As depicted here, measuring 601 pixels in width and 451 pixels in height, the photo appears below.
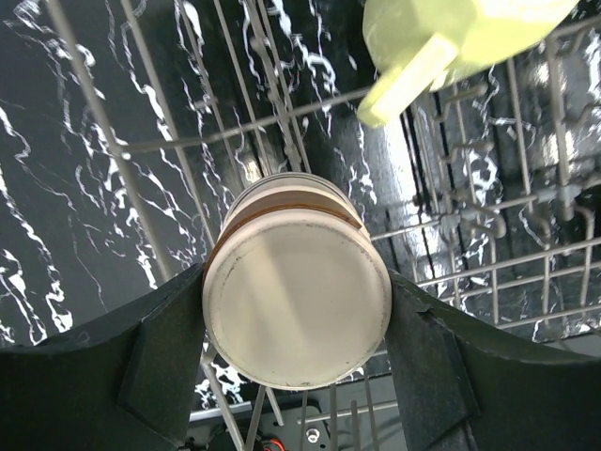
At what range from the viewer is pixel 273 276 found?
12.4 centimetres

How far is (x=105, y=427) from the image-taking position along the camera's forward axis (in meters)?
0.071

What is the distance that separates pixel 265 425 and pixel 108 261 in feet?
0.784

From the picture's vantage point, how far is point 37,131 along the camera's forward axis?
12.98 inches

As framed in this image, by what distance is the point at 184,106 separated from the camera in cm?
31.2

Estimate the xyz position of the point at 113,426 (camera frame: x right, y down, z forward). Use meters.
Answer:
(-0.038, 0.040, 0.073)

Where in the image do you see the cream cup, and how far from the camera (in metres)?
[299, 324], 0.128 metres

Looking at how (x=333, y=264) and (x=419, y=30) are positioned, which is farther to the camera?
(x=419, y=30)

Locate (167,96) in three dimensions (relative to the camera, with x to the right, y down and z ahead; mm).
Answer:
(-115, -113, 311)

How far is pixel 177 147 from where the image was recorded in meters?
0.323

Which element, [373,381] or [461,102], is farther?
[373,381]

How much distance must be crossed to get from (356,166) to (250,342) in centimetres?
21.6

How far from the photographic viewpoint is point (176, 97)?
0.310 meters

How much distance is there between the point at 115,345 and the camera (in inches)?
2.85

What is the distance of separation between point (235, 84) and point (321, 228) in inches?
8.95

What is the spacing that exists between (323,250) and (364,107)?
0.126 m

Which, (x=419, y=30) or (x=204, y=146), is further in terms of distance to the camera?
(x=204, y=146)

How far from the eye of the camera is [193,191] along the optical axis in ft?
1.083
